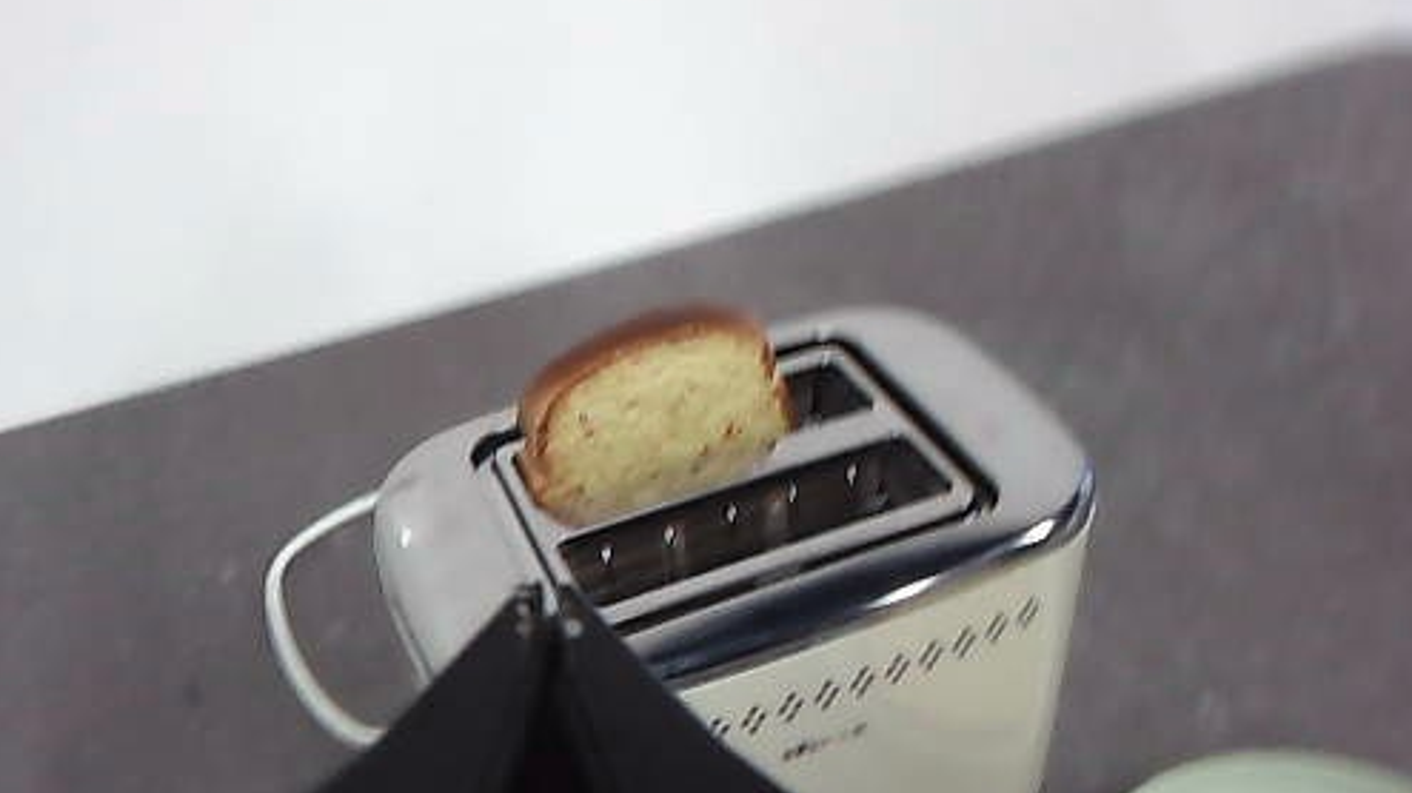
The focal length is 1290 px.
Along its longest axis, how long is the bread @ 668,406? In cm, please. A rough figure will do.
10 centimetres
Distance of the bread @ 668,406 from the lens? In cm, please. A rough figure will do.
49 centimetres
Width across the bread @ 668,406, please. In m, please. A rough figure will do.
0.07 metres
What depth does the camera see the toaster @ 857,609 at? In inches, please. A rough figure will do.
17 inches
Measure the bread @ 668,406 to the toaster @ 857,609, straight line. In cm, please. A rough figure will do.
11 centimetres
